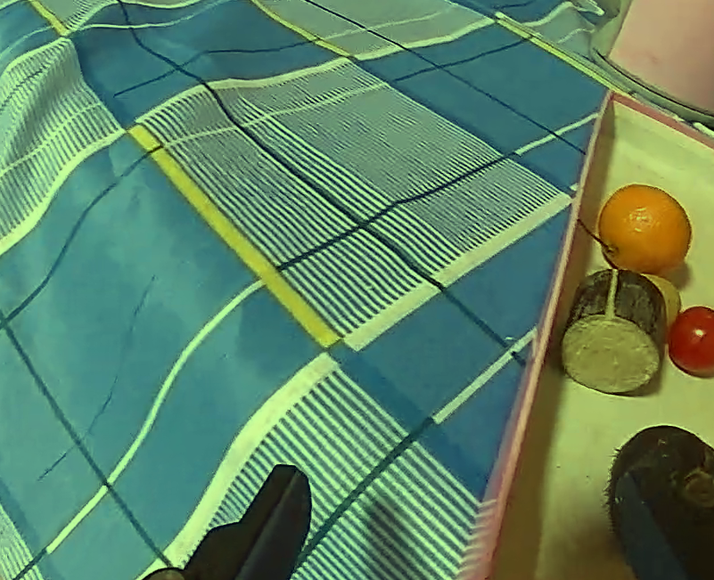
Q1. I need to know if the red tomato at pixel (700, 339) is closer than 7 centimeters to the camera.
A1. Nope

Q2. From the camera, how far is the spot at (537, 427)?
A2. 17 centimeters

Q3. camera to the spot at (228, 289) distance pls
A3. 20 centimeters

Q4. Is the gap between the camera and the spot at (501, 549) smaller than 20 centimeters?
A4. Yep

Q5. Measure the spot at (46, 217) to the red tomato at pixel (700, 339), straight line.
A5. 30 centimeters

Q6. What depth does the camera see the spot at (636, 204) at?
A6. 20 centimeters

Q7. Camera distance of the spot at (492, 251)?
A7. 22 centimeters

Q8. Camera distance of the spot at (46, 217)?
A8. 24 centimeters

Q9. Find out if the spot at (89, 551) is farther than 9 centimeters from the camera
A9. Yep

